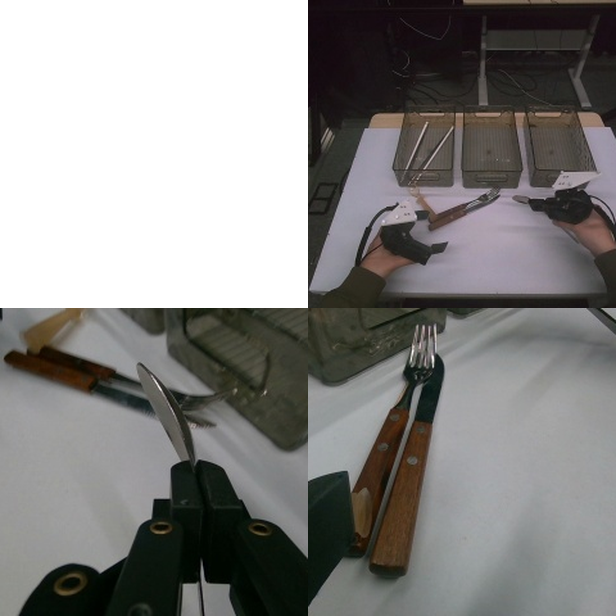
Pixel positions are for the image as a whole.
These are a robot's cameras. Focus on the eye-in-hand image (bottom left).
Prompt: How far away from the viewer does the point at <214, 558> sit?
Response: 7.6 cm

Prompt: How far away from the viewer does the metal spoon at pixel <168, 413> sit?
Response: 10.7 cm

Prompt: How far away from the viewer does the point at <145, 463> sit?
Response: 19.1 cm

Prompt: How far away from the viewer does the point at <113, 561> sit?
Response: 15.7 cm

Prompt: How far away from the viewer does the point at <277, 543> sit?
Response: 6.2 cm

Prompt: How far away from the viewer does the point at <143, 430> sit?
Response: 20.8 cm

